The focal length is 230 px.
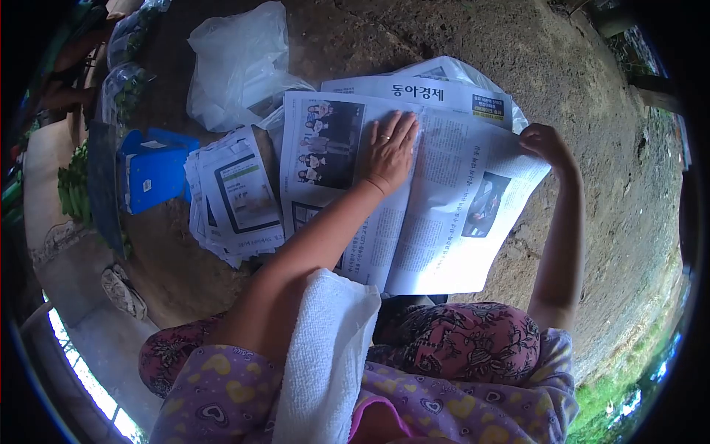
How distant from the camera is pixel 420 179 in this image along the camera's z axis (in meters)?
0.402

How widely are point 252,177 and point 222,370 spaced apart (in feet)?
1.440

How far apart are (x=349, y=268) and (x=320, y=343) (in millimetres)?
296

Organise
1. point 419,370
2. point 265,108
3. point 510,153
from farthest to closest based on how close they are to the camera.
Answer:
1. point 265,108
2. point 510,153
3. point 419,370

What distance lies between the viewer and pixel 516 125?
1.168ft

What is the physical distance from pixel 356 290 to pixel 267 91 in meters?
0.414

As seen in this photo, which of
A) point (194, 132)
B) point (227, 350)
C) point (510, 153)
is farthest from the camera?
point (194, 132)

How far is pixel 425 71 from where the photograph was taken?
343 millimetres

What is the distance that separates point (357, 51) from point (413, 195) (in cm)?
32.9

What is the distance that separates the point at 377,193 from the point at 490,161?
0.215 meters

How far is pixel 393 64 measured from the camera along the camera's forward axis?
1.260 feet

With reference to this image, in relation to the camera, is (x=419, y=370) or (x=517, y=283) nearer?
(x=419, y=370)

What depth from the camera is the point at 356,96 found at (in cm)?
38.3

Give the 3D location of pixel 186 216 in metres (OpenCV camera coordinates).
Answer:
(-0.512, -0.020, 0.565)

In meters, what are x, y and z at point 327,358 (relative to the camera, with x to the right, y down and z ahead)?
(-0.020, 0.110, 0.162)

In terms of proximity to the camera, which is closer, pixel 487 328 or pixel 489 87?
pixel 487 328

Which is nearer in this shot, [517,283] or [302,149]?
[302,149]

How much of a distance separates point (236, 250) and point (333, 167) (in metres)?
0.368

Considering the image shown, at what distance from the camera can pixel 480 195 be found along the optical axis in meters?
0.373

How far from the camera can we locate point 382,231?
17.35 inches

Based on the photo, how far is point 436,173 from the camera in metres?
0.384

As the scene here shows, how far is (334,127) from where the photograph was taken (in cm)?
40.4

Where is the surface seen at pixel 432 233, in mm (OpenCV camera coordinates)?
(156, 20, 419)
